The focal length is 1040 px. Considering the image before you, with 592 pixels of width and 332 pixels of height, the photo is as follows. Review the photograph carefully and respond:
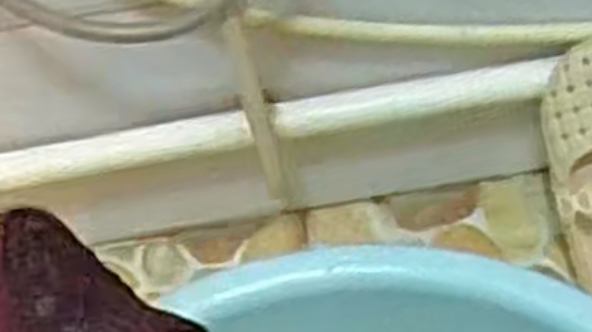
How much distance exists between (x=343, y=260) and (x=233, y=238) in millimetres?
396

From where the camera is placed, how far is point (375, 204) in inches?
38.63

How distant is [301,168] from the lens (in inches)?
38.09

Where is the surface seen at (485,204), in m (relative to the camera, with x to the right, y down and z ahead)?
(0.176, 0.036, 0.962)

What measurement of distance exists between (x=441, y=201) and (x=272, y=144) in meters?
0.271

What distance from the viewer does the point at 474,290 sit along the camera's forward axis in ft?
1.808

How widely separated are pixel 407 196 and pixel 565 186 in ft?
0.683

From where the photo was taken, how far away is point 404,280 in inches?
21.72

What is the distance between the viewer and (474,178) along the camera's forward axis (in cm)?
98.0

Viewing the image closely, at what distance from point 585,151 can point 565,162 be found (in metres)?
0.017

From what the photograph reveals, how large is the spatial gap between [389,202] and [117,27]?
374 millimetres

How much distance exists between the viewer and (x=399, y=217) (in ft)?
3.206

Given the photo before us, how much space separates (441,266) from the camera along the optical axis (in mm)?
565

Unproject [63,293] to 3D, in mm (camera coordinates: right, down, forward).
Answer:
(-79, 44, 366)

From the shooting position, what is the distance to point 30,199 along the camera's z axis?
103.0 centimetres

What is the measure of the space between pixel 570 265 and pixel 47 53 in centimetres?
46.5

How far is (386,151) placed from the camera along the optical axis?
0.978 m

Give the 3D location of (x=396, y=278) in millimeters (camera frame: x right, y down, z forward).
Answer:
(54, 60, 555)
